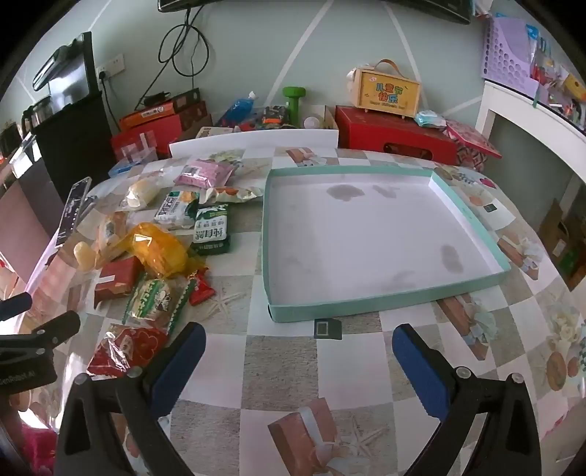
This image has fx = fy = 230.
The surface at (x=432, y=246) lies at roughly 25.2 cm from the camera.
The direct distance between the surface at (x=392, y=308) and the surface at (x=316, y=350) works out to 8.2 cm.
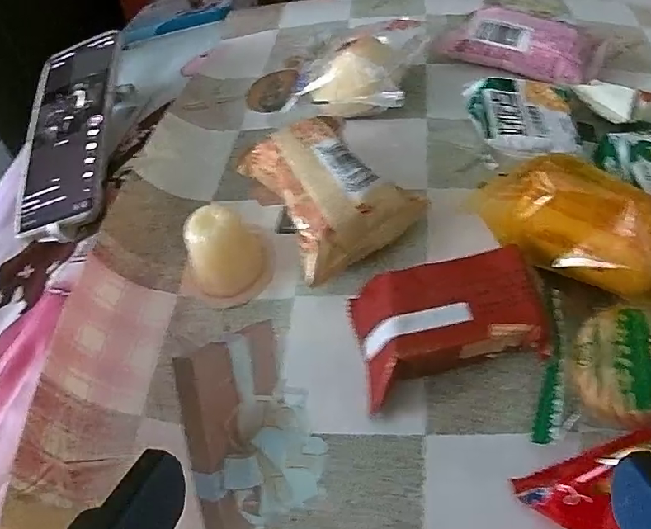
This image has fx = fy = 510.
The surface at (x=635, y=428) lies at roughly 15.6 cm from the camera.
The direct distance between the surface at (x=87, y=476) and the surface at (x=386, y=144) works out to 23.8 cm.
